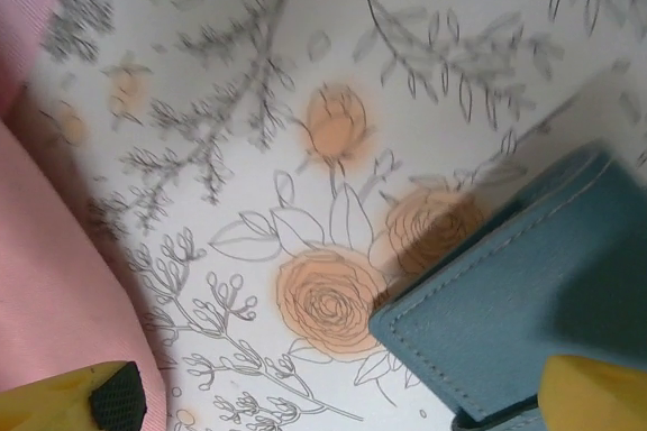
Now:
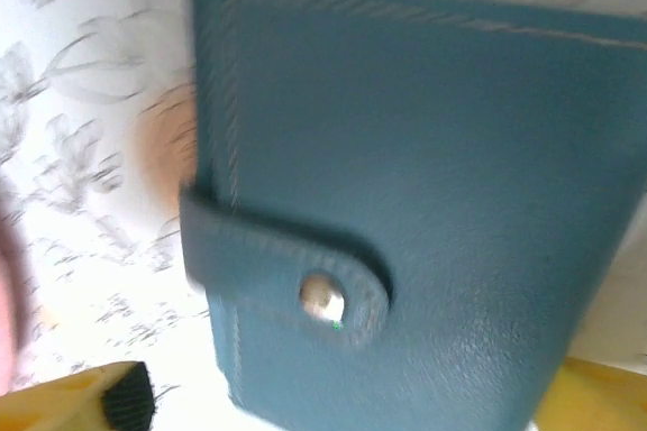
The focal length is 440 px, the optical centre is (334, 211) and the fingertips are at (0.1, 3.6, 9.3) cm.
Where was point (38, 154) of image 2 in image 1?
[192, 298]
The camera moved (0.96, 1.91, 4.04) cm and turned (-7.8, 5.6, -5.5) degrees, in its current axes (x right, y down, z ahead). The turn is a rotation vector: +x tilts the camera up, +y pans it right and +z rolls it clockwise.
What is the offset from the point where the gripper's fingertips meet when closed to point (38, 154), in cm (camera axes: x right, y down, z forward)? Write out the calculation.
Same point in image 1: (192, 298)
Lens distortion: small
With the camera's turn undone = (192, 298) rotated by (7.8, -5.6, 5.5) degrees = (140, 223)
Parallax in x = 140 - 38 = 102 px
Pixels from centre = 140 - 334 = -194 px
Depth = (focal length * move right - pixels from centre * move ahead) / parallax = (440 * 0.96 - (-194) * 4.04) / 102 = (422.4 - (-783.76)) / 102 = 1206.16 / 102 = 11.8 cm
Right of the camera = (x - centre x) * depth / focal length = (38 - 334) * 11.8 / 440 = -7.9 cm
Down from the camera = (y - centre y) * depth / focal length = (154 - 211) * 11.8 / 440 = -1.5 cm
From the fingertips = (right, down, depth) - fingertips = (-7.9, -1.5, 11.8) - (0.1, 3.6, 9.3) = (-8.0, -5.1, 2.5) cm
Between the fingers? no
